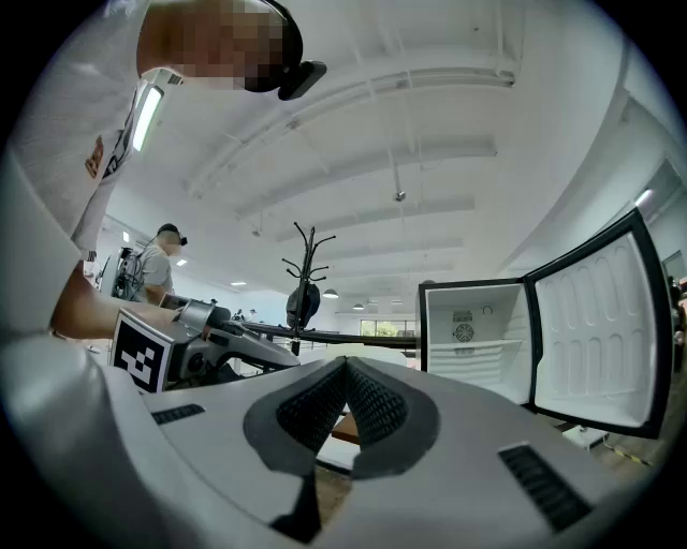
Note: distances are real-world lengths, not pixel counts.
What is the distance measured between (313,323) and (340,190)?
559.9cm

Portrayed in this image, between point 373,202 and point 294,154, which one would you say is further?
point 373,202

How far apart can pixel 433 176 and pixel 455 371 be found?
355.1cm

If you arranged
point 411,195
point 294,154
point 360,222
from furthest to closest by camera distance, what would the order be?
point 360,222 > point 411,195 > point 294,154

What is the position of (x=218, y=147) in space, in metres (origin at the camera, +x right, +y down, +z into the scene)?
(-2.283, -2.328, 2.035)

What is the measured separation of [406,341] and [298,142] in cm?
343.9

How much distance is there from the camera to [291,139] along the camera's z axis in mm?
2348

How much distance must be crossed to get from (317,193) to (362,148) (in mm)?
1486

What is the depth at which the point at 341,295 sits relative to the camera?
7.363 meters

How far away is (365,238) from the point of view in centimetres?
491.3

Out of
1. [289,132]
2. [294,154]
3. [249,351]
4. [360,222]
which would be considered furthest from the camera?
[360,222]

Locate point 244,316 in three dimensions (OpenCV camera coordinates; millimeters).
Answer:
(-4852, 2030, 7031)

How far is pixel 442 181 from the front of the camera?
2.852m

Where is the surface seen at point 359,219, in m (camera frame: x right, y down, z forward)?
(0.406, -1.517, 4.239)

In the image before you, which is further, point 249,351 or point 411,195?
point 411,195

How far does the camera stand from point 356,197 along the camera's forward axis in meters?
3.626

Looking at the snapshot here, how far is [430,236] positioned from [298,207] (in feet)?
12.673

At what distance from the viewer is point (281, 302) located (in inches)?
283.26

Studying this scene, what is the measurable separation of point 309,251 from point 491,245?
5.943 metres

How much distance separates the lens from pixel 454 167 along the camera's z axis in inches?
96.97

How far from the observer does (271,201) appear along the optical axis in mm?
3721

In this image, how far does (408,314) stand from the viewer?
22.596ft

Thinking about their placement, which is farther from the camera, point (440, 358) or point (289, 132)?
point (289, 132)
